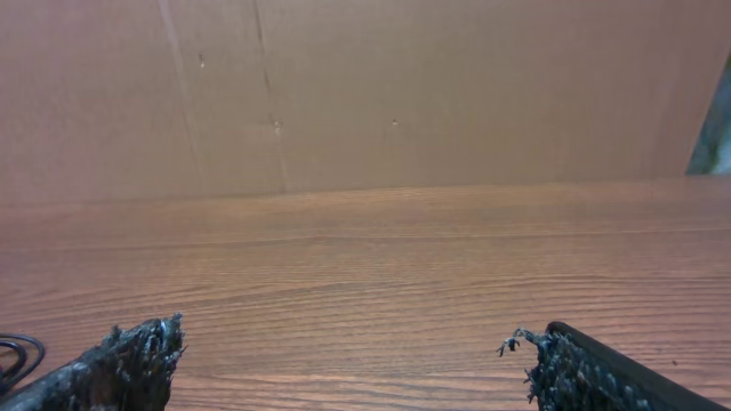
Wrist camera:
How much is the distance from the surface at (260, 332) to the surface at (337, 89), in centimetres?
Approximately 37.9 cm.
Say the depth of the surface at (609, 167). Use centimetres.
Approximately 60.7 cm.
Is the surface at (658, 135) farther from the camera than the surface at (260, 332), or is it the other way around?
The surface at (658, 135).
